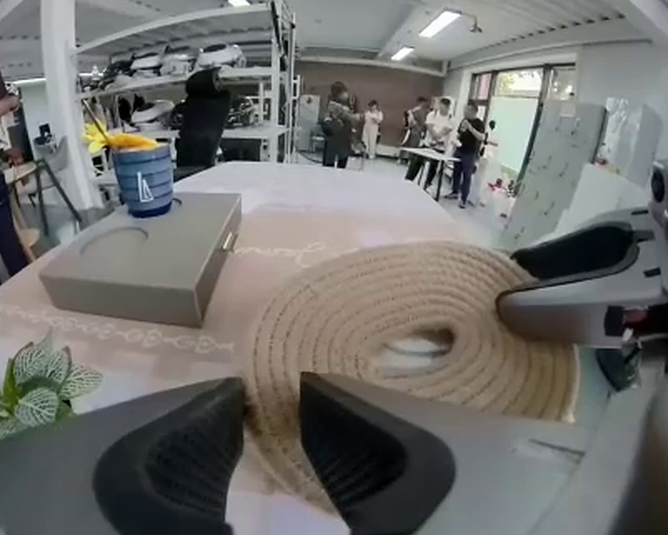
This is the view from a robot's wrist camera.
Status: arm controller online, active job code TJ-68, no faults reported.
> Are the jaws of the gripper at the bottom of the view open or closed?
Slightly open
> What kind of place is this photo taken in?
A large indoor workshop or lab
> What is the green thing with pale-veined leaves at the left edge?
It is a leafy plant.
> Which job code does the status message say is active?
The active job code is TJ-68.
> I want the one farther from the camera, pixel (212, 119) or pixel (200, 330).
pixel (212, 119)
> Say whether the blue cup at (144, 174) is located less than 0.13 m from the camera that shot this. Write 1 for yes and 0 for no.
0
